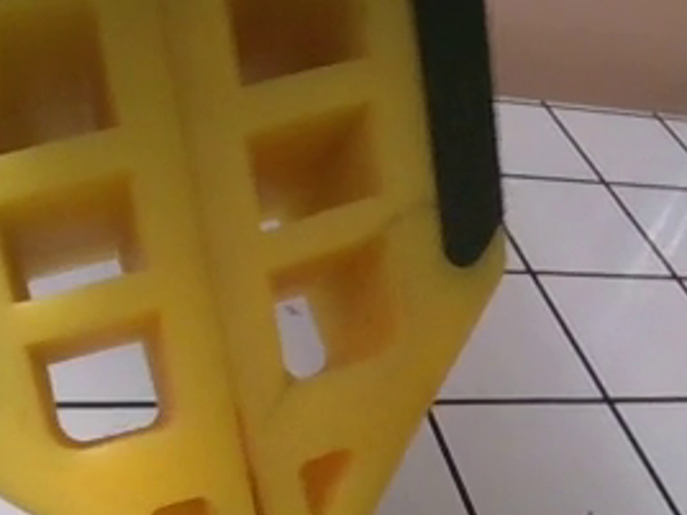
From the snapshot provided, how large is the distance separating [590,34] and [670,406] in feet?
1.320

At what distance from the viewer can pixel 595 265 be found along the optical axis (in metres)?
0.599

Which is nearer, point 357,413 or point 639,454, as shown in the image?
point 357,413

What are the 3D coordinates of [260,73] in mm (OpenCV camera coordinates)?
(-7, -16, 89)

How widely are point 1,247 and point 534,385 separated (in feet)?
1.445

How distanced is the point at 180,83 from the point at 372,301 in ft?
0.084

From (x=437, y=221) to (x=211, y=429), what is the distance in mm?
25

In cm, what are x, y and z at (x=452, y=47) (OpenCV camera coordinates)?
(0.9, -1.6, 8.1)

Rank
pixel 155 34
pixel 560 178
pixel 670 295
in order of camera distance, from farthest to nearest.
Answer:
pixel 560 178 > pixel 670 295 > pixel 155 34

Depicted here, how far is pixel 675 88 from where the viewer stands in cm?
88.0

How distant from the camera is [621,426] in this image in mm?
486

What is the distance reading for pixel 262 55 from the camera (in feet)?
0.286

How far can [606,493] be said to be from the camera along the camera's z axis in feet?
1.463

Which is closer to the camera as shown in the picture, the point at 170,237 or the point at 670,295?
the point at 170,237

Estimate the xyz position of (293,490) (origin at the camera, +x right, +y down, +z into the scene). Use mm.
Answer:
(-4, 20, 84)

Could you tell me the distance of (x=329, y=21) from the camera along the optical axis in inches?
3.22

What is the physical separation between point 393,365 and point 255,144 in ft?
0.071

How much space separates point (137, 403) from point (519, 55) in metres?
0.505

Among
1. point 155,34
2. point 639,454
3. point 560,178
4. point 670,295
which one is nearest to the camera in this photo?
point 155,34

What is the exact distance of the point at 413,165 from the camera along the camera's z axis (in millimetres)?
82

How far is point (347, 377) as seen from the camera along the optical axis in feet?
0.275

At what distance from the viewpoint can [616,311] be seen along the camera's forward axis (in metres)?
0.565

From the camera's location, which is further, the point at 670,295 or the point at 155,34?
the point at 670,295
